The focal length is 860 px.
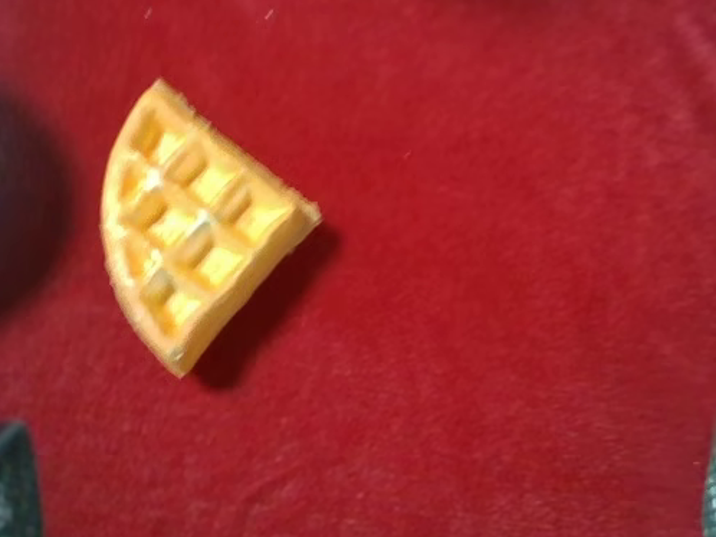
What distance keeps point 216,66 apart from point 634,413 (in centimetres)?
22.4

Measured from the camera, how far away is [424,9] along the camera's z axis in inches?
14.82

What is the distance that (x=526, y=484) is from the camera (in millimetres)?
345

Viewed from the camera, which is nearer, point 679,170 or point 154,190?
point 154,190

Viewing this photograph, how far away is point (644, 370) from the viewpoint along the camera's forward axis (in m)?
0.354

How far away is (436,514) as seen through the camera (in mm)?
342

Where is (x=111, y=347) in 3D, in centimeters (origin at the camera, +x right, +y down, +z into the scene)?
(-9.9, 3.2, 34.7)

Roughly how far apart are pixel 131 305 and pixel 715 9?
0.278 m

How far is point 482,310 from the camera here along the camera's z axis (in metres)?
0.355

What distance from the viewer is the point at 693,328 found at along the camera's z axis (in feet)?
1.175

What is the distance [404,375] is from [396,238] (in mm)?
56

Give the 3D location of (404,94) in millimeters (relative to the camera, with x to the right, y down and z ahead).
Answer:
(20, -74, 369)

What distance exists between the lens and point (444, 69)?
0.372 metres

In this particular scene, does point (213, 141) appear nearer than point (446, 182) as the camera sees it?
Yes

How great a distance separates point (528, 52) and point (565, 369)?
136mm

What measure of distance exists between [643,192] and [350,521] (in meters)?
0.181

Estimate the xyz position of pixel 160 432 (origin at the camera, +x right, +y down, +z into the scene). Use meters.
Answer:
(-0.078, 0.064, 0.343)

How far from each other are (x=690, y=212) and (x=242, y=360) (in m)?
0.196

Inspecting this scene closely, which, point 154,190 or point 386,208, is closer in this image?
point 154,190

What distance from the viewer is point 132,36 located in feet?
1.208

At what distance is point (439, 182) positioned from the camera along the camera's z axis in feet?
1.193
